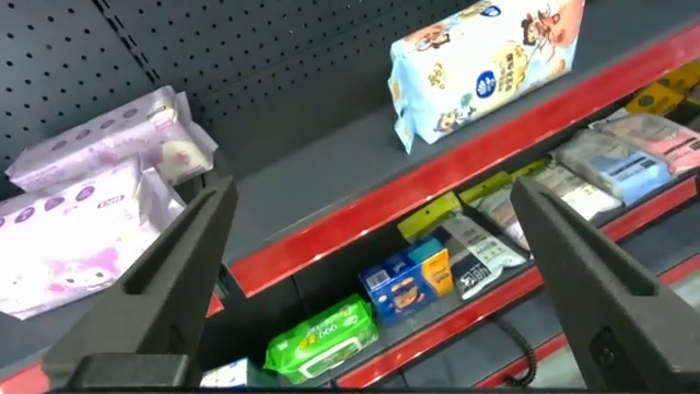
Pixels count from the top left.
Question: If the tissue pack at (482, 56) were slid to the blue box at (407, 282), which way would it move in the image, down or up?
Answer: down

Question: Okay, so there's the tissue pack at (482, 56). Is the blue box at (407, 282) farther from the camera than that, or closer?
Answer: farther

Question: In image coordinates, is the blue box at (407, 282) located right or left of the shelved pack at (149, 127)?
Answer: right

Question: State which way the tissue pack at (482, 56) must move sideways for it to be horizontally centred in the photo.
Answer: left

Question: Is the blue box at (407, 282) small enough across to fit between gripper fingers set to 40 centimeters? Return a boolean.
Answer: True

